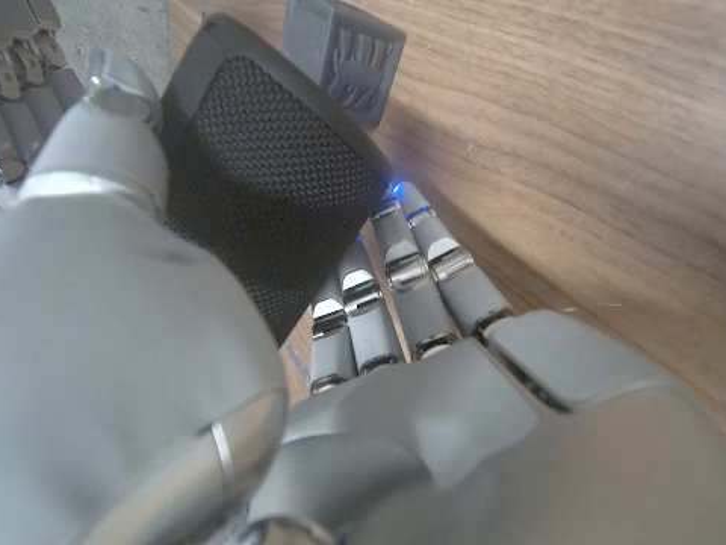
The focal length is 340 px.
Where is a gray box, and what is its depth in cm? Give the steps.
Pixel: (345, 53)
Opposite edges: (285, 26), (391, 84)
Apparent size = sqrt((391 - 285)^2 + (84 - 26)^2) = 121 px
Real size ≈ 7.2 cm
Distance = focal length * real size / apparent size = 340 * 7.2 / 121 = 20.2 cm
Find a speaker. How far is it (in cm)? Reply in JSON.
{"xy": [260, 188], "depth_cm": 10.1}
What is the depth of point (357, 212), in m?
0.11
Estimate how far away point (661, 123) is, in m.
0.13
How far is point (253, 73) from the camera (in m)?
0.09
